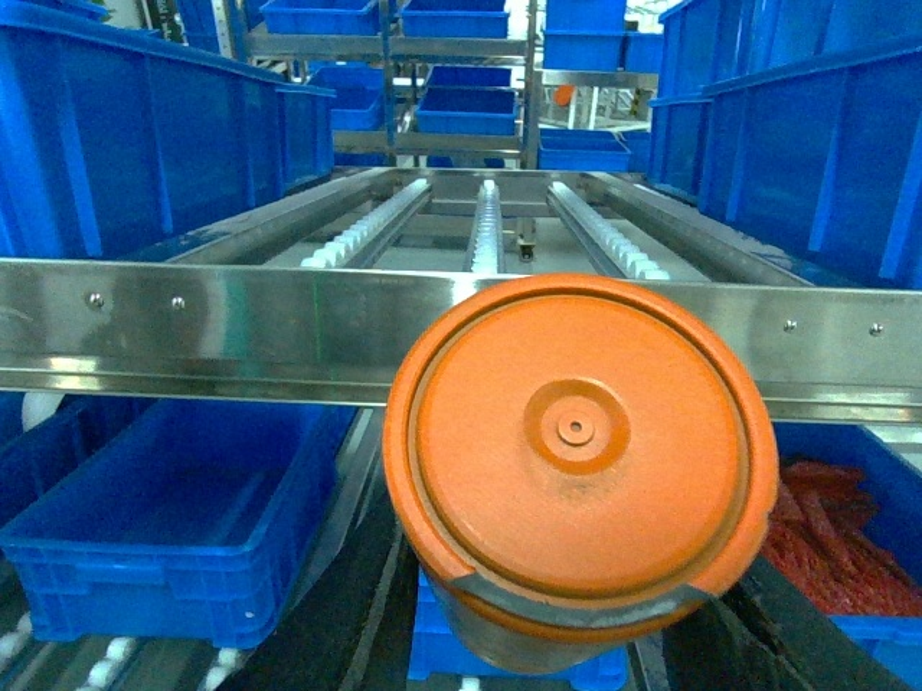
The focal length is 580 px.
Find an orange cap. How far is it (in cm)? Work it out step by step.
Pixel: (581, 457)
Opposite edges: (387, 467), (769, 419)
Apparent size = √((769 − 387)² + (467 − 419)²) = 385 px
True size ≈ 4.4 cm
Distance = focal length × true size / apparent size = 580 × 4.4 / 385 = 6.6 cm
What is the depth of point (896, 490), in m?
0.91
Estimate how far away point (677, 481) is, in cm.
6.5
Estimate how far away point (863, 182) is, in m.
0.44
